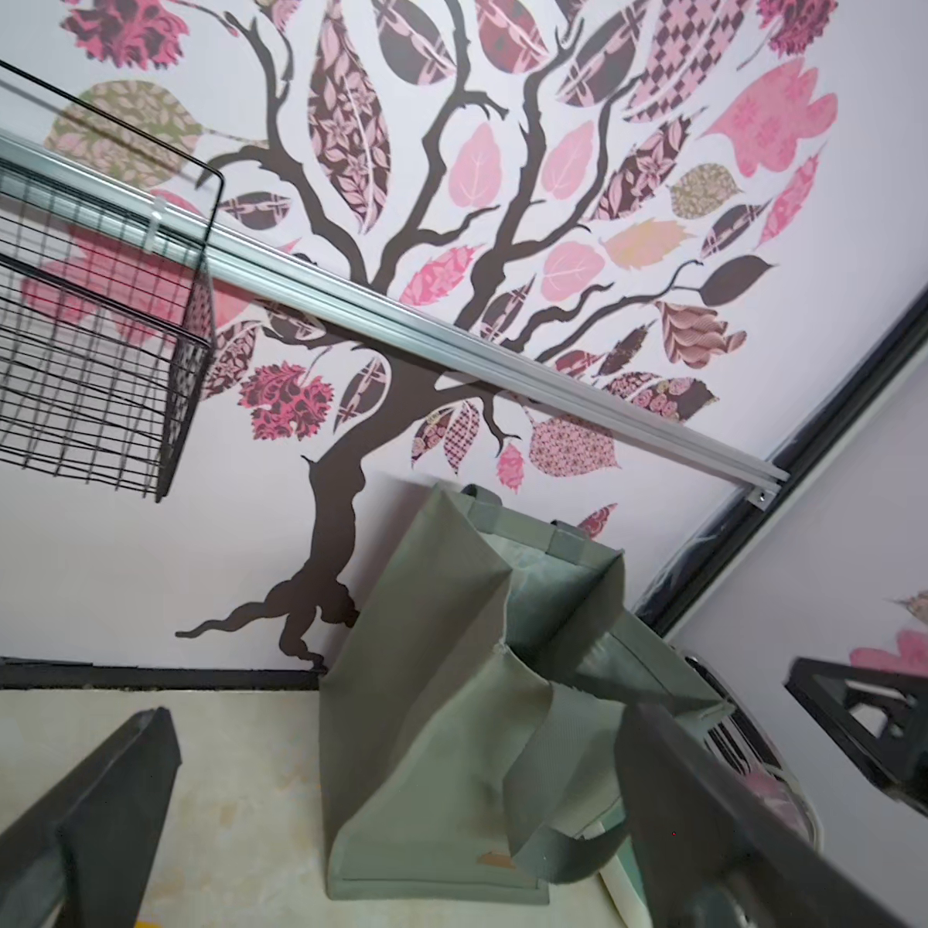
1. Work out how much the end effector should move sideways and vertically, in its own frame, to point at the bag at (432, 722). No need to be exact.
The gripper should go 3 cm to the right and 27 cm down.
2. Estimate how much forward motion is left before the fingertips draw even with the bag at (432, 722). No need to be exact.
Looks like 21 cm.
